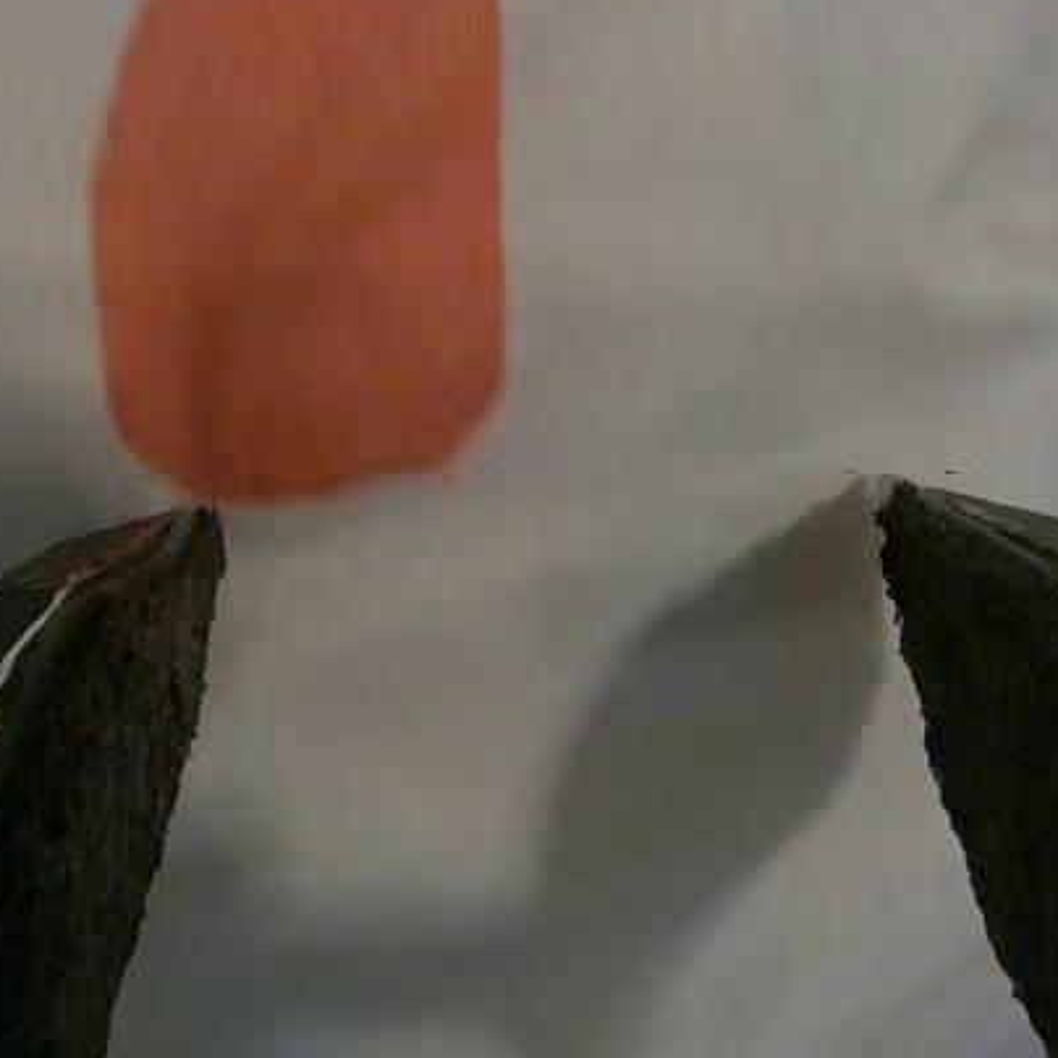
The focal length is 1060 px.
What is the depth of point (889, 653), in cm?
11.9
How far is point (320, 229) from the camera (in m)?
0.10
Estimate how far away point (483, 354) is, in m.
0.10
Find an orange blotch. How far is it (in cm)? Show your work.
Pixel: (299, 163)
Opposite edges: (97, 169), (498, 165)
Size in the image = sqrt((498 - 97)^2 + (169 - 165)^2) = 401 px
Physical size: about 3.6 cm
Distance = focal length * physical size / size in the image = 1060 * 3.6 / 401 = 9.5 cm
